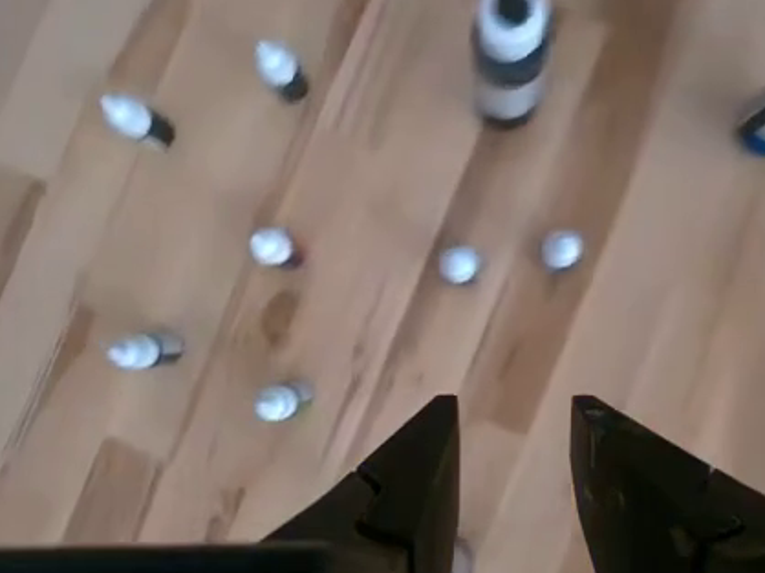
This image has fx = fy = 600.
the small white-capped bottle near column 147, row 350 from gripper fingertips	25.7 centimeters
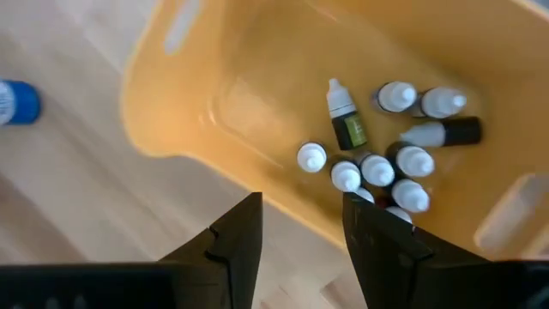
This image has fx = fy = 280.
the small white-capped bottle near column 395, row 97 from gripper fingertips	9.0 centimeters
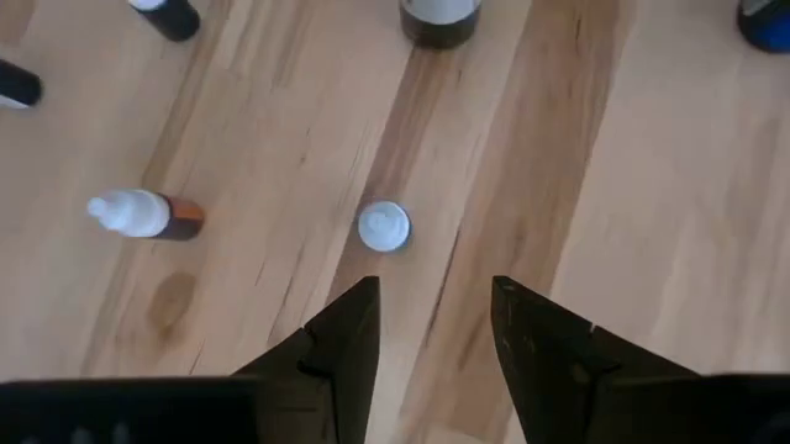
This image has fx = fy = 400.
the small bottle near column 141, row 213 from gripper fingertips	11.3 centimeters
